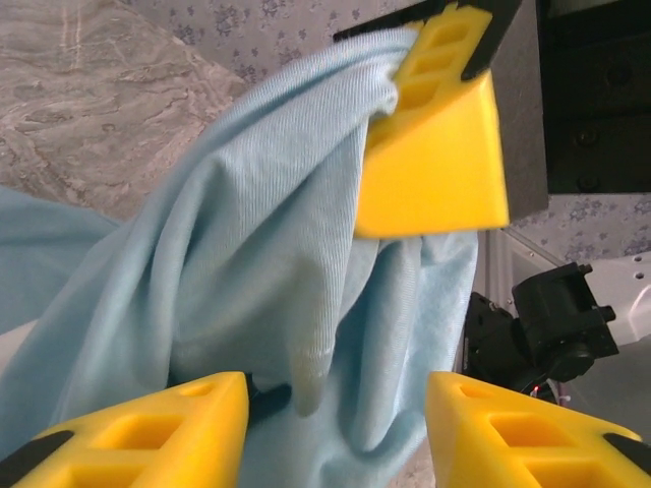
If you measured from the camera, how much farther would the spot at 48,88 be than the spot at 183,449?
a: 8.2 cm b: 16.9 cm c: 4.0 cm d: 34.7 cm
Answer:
d
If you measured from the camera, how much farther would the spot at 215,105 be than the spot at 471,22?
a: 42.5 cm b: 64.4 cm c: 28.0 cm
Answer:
a
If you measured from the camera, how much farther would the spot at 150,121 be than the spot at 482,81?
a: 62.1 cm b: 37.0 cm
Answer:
b
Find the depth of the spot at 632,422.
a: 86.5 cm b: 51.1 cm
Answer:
b
